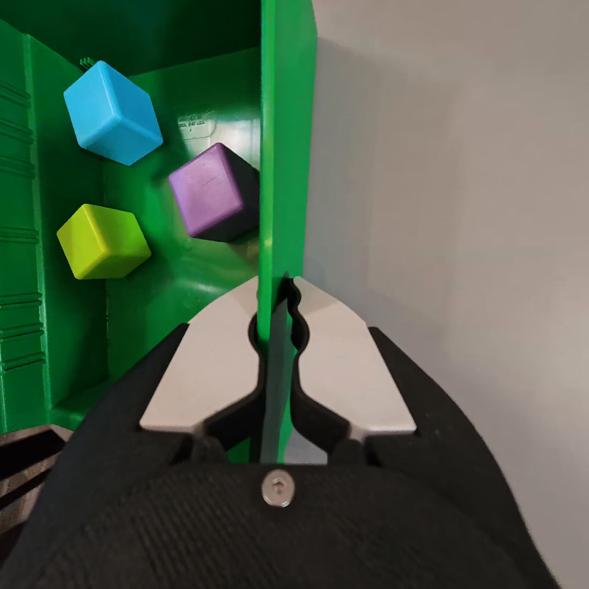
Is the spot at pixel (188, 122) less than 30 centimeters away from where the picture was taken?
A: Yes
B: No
A: Yes

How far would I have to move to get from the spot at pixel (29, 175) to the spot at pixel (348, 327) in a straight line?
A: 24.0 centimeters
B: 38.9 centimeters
A: 24.0 centimeters

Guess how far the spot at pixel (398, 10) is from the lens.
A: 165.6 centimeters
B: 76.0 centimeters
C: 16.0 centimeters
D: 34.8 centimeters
C: 16.0 centimeters

